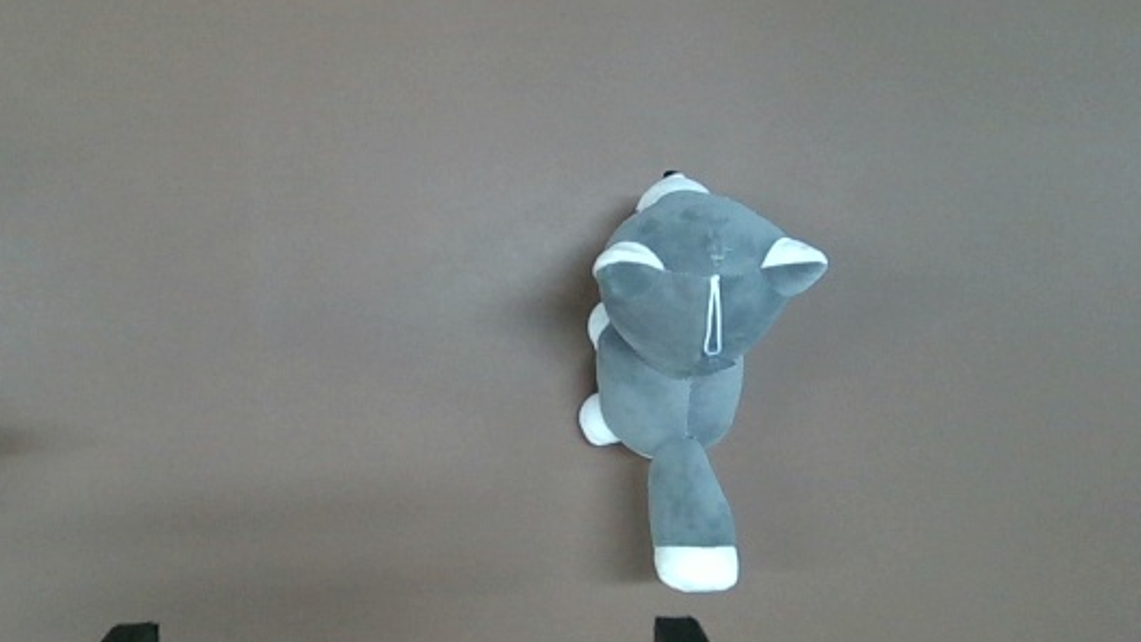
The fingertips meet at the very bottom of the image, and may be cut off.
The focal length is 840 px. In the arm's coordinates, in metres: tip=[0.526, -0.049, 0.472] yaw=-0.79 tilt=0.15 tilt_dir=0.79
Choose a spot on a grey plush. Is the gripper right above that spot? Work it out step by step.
Grey plush: at (692, 357)
Going straight down, the gripper lands at: (445, 427)
Offset right in the image ≈ 0.155 m
Offset up in the image ≈ 0.051 m
Image right, in the arm's axes = (cos(yaw), sin(yaw)) = (cos(-0.79), sin(-0.79)) = (0.704, -0.710)
Image up, in the arm's axes = (-sin(yaw), cos(yaw)) = (0.710, 0.704)
Move = offset right × image right + offset up × image up = 0.155 × (0.704, -0.710) + 0.051 × (0.710, 0.704) = (0.145, -0.074) m
Target = tip + move = (0.526, -0.049) + (0.145, -0.074) = (0.671, -0.123) m
Distance to move = √(0.145² + (-0.074)²) = 0.163 m
Lined up (within 0.02 m)? 0.163 ≥ 0.02, so no
